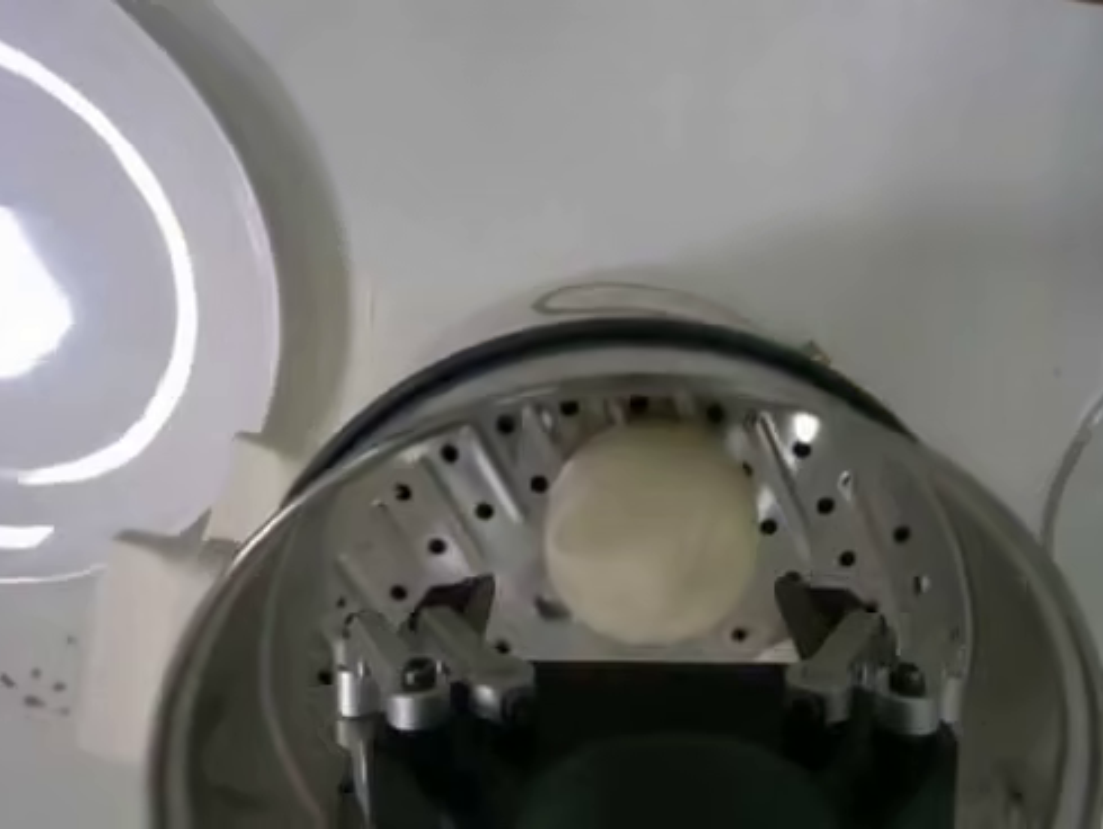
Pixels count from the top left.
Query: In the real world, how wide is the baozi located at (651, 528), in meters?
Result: About 0.070 m, judging by the image.
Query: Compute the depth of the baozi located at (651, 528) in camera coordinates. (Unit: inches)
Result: Looks like 9.1 in.
